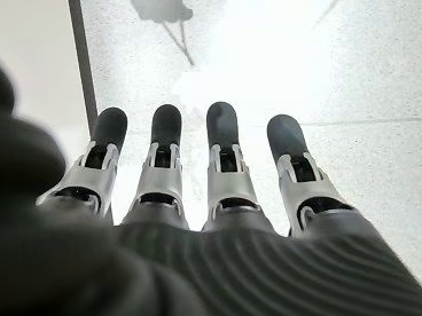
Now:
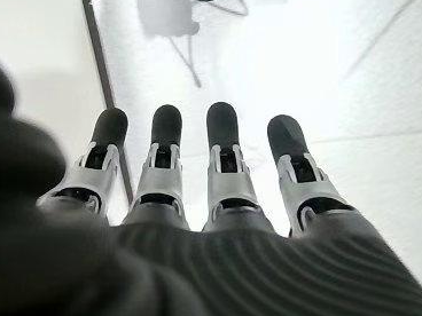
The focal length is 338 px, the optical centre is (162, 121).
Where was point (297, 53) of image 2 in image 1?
[271, 38]
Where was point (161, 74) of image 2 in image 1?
[139, 49]
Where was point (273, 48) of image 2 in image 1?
[249, 32]
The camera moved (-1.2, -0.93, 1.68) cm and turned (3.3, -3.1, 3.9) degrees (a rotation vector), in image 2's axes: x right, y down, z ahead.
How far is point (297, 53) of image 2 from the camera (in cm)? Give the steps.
In image 1: (271, 38)
Lens distortion: small
With the camera's turn undone = (271, 38) rotated by (-3.3, 3.1, -3.9) degrees = (285, 49)
Shift in x = 285 − 297 = -12 px
Pixels from centre = 285 − 162 = 123 px
Depth = (focal length × move right − pixels from centre × move ahead) / shift = (338 × (-1.2) − 123 × 1.68) / (-12) = (-405.6 − 206.64) / (-12) = -612.24 / (-12) = 51.0 cm
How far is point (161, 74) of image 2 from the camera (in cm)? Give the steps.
In image 1: (139, 49)
Lens distortion: small
With the camera's turn undone = (139, 49) rotated by (-3.3, 3.1, -3.9) degrees = (153, 70)
Shift in x = 153 − 161 = -8 px, too small to triangulate
Depth ≈ 56.9 cm
